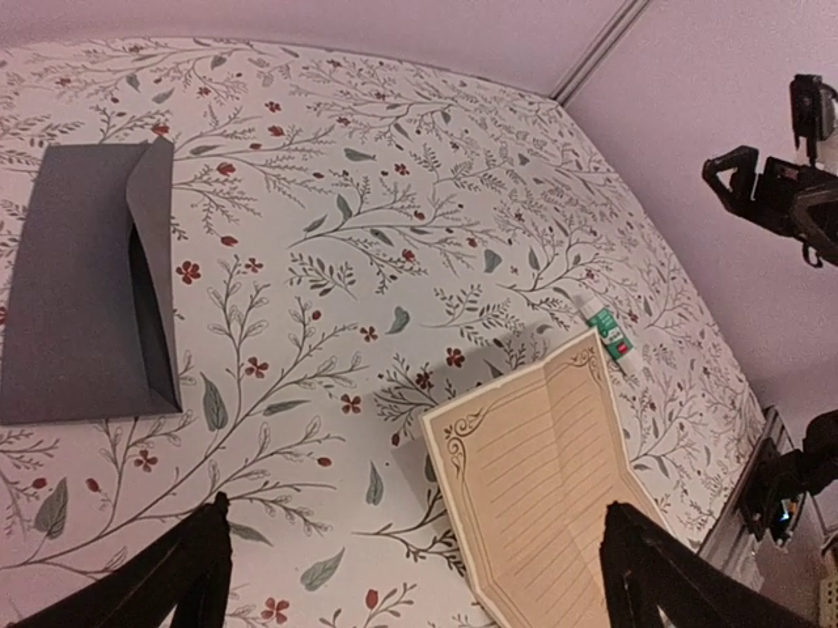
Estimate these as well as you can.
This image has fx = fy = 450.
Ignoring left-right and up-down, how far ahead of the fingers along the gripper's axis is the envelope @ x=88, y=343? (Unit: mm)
117
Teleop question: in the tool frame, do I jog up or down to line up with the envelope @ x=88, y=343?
down
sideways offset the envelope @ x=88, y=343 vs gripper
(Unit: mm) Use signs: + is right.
-189
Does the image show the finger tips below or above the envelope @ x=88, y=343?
below
